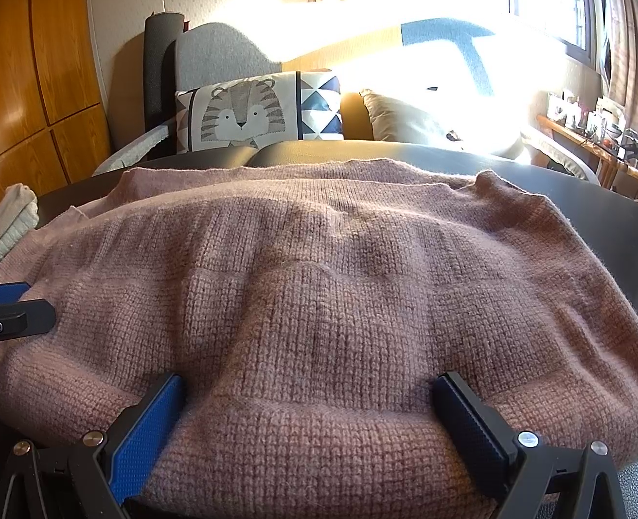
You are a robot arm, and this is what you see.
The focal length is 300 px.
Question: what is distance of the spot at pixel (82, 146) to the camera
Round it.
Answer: 94 centimeters

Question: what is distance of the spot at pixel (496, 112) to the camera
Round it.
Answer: 74 centimeters

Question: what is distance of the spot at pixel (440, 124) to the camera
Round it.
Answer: 73 centimeters

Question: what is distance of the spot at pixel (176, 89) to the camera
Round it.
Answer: 84 centimeters

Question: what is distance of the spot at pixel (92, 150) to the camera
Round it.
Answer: 101 centimeters

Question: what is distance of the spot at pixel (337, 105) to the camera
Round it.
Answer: 80 centimeters

